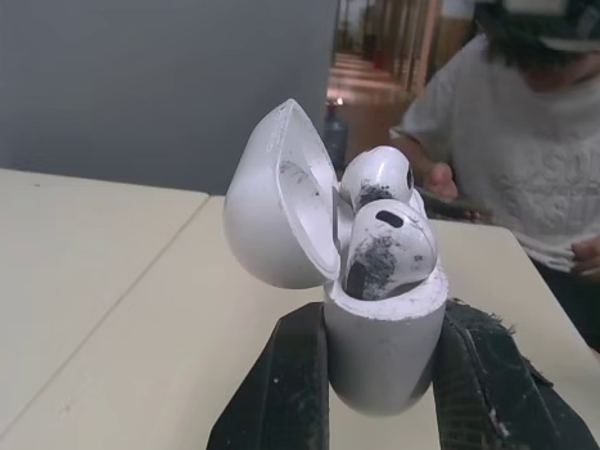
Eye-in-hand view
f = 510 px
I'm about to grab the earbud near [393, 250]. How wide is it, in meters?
0.013m.

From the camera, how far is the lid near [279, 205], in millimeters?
74mm.

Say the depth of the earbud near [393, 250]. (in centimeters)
7.4cm.

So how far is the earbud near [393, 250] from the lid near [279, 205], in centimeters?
1.8cm.

